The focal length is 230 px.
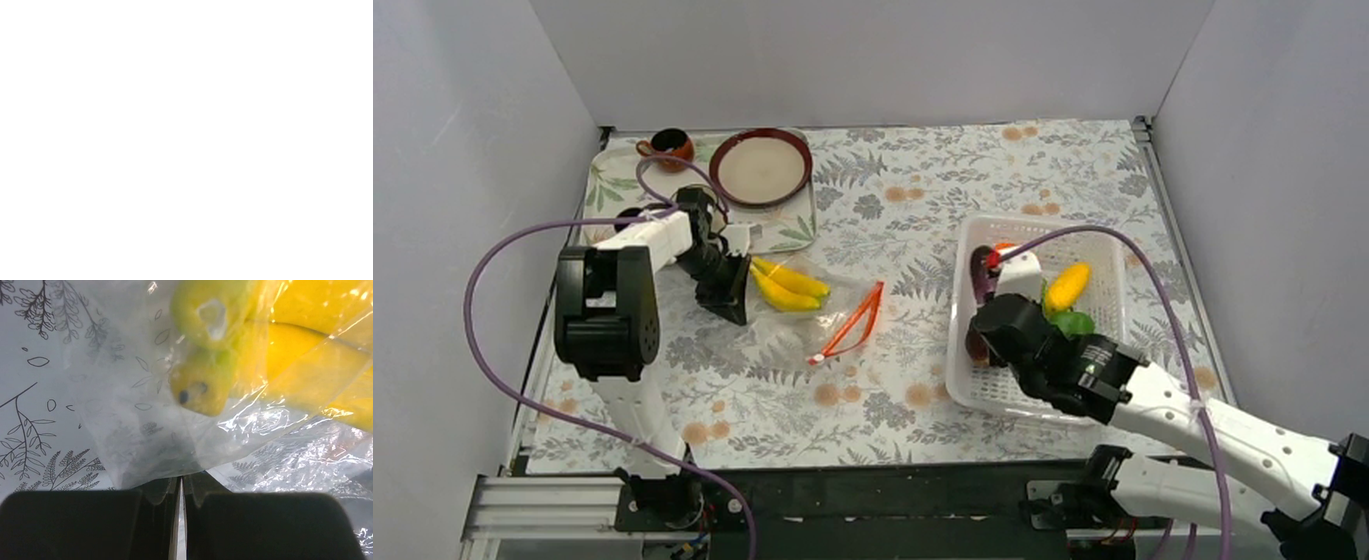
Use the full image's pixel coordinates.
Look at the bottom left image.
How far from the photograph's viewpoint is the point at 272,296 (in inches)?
3.80

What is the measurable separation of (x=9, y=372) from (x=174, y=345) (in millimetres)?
65

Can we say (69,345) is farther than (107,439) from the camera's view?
No

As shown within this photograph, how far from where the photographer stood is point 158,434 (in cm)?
13.0

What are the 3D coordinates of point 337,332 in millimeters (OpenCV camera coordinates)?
(74, -43, 113)

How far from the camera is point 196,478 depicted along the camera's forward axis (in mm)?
91

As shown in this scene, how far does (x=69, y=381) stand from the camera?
9.6cm

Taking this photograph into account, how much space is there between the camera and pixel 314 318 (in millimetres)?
105

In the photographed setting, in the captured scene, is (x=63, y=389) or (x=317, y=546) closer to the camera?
(x=317, y=546)

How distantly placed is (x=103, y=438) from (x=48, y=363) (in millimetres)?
47

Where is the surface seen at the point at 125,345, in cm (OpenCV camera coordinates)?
(-2.5, -3.1, 9.4)

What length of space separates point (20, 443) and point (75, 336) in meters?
0.059

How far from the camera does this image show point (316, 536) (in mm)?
30

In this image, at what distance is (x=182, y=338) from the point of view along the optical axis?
0.097m

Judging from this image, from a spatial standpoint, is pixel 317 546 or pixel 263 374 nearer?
pixel 317 546

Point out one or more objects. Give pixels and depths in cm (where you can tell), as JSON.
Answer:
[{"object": "bananas", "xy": [281, 350], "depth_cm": 11.0}, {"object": "clear bag", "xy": [134, 421]}]

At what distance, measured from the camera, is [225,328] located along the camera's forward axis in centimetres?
9.7

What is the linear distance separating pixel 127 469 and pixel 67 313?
0.090 m
